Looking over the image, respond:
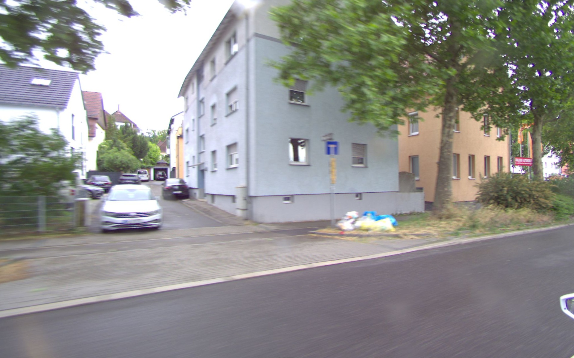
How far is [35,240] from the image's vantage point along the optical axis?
7.84 metres

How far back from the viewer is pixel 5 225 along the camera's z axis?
29.4 feet

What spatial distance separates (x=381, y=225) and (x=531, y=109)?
1159cm

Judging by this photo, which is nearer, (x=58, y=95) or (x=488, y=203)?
(x=488, y=203)

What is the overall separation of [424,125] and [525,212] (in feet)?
32.8

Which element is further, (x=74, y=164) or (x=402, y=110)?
(x=74, y=164)

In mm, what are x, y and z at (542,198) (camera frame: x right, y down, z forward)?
(9704, 626, 11285)

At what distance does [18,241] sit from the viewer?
778cm

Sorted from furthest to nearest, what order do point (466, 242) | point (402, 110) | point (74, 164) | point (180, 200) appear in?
point (180, 200)
point (74, 164)
point (402, 110)
point (466, 242)

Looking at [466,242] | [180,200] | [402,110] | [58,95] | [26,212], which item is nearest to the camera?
[466,242]

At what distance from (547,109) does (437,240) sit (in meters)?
12.5

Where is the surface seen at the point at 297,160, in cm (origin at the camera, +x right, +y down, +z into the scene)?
(36, -88, 1336)

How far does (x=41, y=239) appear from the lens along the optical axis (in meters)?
7.92

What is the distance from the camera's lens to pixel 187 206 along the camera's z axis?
17.0 m

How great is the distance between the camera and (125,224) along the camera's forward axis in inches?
376

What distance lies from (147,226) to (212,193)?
24.9 feet

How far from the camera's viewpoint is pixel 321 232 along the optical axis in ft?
28.9

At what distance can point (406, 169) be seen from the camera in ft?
68.7

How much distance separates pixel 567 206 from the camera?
41.3 feet

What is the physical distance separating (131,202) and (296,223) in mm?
6075

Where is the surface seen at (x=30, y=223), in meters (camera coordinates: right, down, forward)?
(-8.06, 1.26, 9.16)

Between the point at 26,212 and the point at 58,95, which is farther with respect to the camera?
the point at 58,95

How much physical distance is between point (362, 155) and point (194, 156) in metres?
11.8
